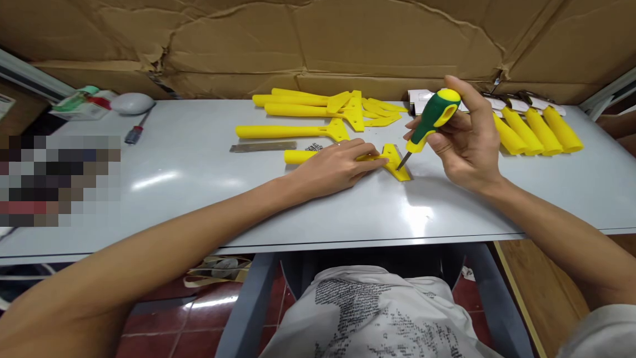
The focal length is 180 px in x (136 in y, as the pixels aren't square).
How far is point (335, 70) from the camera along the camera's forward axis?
364 millimetres

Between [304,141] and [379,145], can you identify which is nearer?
[379,145]

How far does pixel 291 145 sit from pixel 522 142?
0.406 meters

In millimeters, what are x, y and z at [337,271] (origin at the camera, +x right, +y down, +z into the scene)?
(46, 294, 433)

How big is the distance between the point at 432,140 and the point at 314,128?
22.6 cm

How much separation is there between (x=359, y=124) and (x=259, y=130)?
0.174m

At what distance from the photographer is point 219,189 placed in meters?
0.336

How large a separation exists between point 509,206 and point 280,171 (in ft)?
1.097

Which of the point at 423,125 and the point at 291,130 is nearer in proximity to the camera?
the point at 423,125

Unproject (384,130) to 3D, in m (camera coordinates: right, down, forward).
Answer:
(0.125, -0.125, 0.325)

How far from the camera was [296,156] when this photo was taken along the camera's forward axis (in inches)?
11.22

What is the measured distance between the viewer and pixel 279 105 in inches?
14.69

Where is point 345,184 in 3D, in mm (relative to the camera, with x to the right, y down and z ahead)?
(37, 9, 242)

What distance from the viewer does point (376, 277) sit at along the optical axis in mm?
358

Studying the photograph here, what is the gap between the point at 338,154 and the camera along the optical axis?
22.3 cm

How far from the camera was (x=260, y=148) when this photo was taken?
36.2cm

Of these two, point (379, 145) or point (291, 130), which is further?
point (291, 130)

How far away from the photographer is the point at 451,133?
17.6 cm

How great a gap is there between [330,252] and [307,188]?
0.365 m

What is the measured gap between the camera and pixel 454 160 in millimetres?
152

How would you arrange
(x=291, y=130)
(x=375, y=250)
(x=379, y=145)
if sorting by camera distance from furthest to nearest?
(x=375, y=250)
(x=291, y=130)
(x=379, y=145)

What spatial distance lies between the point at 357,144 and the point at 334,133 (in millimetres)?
98

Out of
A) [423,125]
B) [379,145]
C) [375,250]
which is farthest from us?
[375,250]
